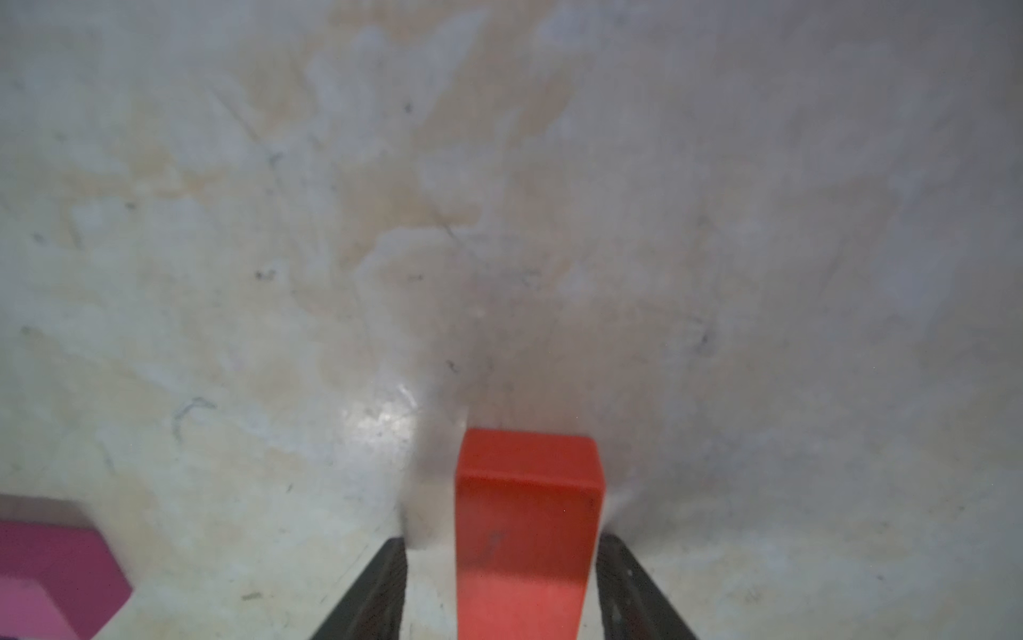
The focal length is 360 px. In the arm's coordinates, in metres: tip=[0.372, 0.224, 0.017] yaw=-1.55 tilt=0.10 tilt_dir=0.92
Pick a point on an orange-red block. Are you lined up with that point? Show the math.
Orange-red block: at (529, 527)
Where the gripper would land: (508, 539)
Error right in the image ≈ 0.005 m
Error up in the image ≈ 0.024 m
Image right, in the arm's axes = (cos(yaw), sin(yaw)) = (cos(-1.55), sin(-1.55)) = (0.021, -1.000)
Image up, in the arm's axes = (-sin(yaw), cos(yaw)) = (1.000, 0.021)
Move = error right * image right + error up * image up = 0.005 * (0.021, -1.000) + 0.024 * (1.000, 0.021) = (0.024, -0.004) m
Goal = tip + move = (0.372, 0.224) + (0.024, -0.004) = (0.396, 0.220) m
Distance to move = sqrt(0.024^2 + (-0.004)^2) = 0.024 m
Lined up (within 0.02 m)? 0.024 >= 0.02, so no
